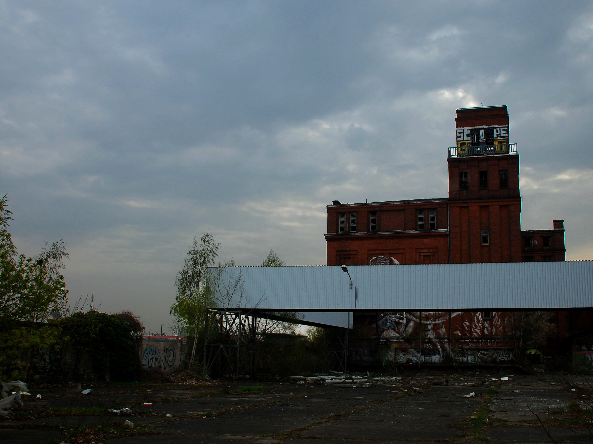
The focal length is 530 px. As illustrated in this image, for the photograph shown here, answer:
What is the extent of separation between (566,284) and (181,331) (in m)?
21.7

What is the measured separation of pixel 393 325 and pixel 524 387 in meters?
25.4

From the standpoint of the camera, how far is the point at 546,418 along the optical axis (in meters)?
11.1

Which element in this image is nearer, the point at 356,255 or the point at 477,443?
the point at 477,443

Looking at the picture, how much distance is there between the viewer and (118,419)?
11.1 m

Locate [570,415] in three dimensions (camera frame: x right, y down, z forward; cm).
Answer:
(598, 423, 1123)

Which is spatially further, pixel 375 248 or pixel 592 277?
pixel 375 248

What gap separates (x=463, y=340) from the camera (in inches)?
1794

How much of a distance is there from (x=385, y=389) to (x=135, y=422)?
44.3 feet

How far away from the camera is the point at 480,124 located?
5185 centimetres

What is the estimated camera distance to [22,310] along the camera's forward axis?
989cm

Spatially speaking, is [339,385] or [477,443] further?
[339,385]

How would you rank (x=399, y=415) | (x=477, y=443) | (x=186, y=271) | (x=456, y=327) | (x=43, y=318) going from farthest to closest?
(x=456, y=327)
(x=186, y=271)
(x=43, y=318)
(x=399, y=415)
(x=477, y=443)

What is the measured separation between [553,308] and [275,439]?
2143cm

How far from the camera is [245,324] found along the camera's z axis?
1249 inches

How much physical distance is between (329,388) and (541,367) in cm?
2232

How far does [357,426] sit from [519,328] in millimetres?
38782

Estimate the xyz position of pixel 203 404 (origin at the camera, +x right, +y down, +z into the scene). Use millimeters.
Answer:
(-2586, 5115, 15048)

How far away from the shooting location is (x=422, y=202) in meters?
51.9

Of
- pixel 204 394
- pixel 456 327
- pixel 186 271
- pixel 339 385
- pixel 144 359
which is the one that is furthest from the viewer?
pixel 456 327

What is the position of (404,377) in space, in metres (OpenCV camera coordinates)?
(6.40, 9.21, 31.02)

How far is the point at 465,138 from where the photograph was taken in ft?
170

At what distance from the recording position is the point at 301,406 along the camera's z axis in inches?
578
